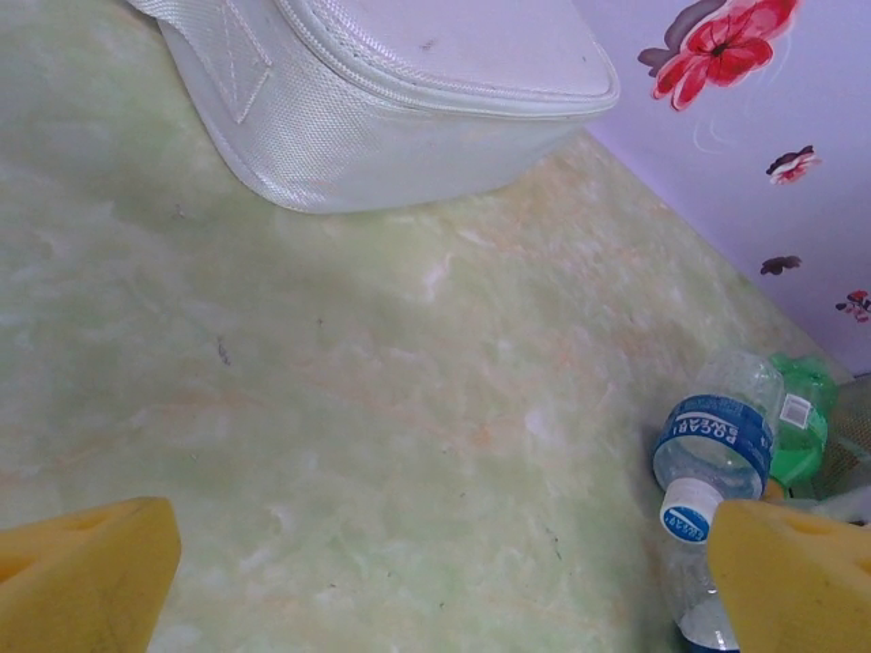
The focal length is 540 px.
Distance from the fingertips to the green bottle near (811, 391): 0.45 m.
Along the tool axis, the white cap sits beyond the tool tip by 0.14 m.
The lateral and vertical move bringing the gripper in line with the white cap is 0.14 m right and 0.15 m down.
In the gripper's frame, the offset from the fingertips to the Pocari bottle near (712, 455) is 0.16 m right, 0.14 m down and 0.17 m forward.
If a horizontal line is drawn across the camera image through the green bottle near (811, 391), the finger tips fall below it.
